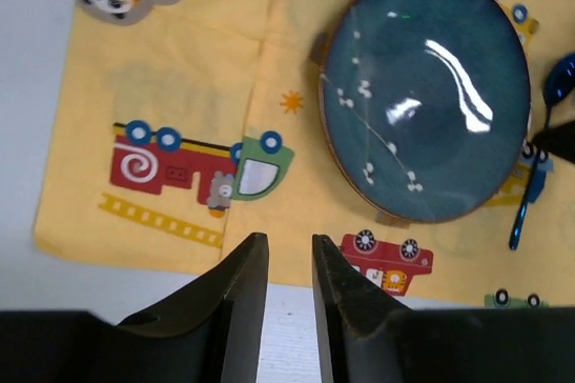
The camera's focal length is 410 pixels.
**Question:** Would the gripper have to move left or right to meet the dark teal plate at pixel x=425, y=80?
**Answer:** The dark teal plate at pixel x=425, y=80? right.

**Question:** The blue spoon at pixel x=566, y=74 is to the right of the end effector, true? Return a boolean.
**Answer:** true

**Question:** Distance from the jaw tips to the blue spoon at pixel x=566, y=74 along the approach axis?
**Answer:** 0.279 m more.

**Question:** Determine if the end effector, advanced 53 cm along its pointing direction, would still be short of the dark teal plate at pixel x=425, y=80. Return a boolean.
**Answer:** false

